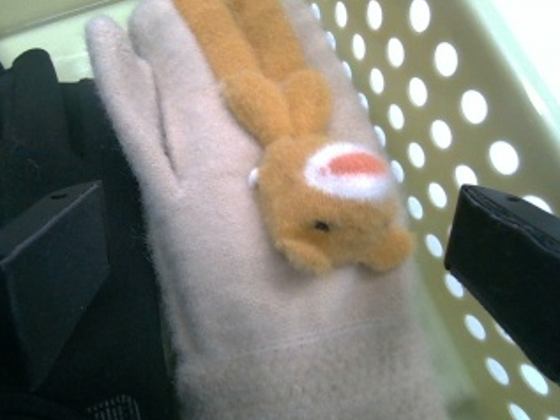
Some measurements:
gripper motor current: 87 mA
Query: What's the as-the-crow-flies distance from the point at 269,177 to the beige glove at pixel 234,290?
Result: Roughly 3.3 cm.
Query: Please tell me the depth of the point at 525,101 as seen from the camera.
Result: Roughly 9.0 cm.
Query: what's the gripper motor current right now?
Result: the gripper motor current is 87 mA.
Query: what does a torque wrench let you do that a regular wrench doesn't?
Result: it lets you tighten a bolt to a specific torque.
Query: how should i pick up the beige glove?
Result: pinch the soft fabric gently and lift slowly so it doesn't snag or stretch.
Query: does the orange plush rabbit at pixel 304,166 exceed 20 cm in distance from the camera
Result: No.
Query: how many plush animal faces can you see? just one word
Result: one
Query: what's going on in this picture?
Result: a beige glove with an orange-brown plush animal on it lies next to some black fabric in a basket with round holes, between two dark gripper jaws.
